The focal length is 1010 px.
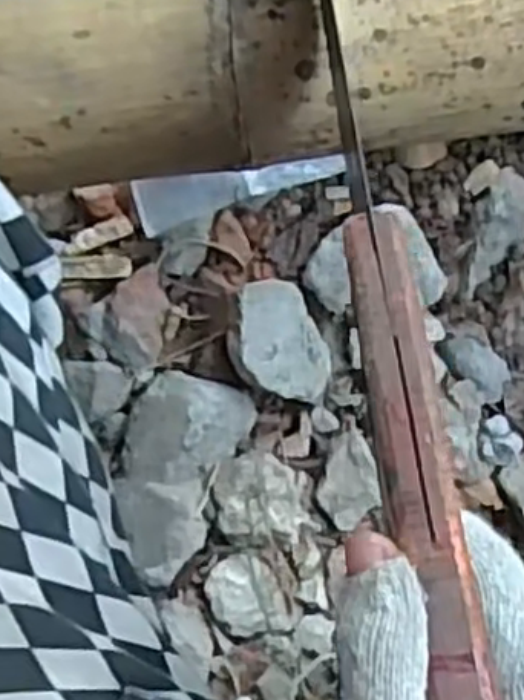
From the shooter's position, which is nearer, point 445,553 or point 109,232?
point 445,553

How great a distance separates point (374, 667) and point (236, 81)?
0.259 m

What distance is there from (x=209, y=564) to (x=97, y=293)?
7.54 inches

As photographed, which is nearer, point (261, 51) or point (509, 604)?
point (509, 604)

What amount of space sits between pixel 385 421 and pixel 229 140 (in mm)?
196

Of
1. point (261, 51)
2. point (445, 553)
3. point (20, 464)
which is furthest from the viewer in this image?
point (261, 51)

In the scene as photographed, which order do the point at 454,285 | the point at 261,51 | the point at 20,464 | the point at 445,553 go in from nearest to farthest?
the point at 445,553, the point at 20,464, the point at 261,51, the point at 454,285

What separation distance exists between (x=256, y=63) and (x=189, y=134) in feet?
0.150

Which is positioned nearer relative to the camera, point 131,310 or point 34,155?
point 34,155

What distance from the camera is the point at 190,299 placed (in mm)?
669

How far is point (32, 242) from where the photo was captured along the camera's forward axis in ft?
1.428

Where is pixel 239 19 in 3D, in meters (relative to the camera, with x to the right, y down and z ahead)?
(-0.009, -0.143, 0.433)

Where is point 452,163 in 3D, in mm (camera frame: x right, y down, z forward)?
(121, -119, 634)

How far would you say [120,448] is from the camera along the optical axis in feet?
2.163

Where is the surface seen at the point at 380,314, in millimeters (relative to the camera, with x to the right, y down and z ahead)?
(37, -11, 314)

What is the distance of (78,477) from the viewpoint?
1.354 ft

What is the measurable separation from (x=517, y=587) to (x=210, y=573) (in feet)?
1.301

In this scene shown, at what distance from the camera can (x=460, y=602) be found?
29.5cm

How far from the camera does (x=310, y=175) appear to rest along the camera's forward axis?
623mm

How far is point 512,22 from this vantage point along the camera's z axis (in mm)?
423

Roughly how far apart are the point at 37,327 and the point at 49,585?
0.111m

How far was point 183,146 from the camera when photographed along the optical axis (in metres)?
0.463

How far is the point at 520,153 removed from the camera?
62.7cm
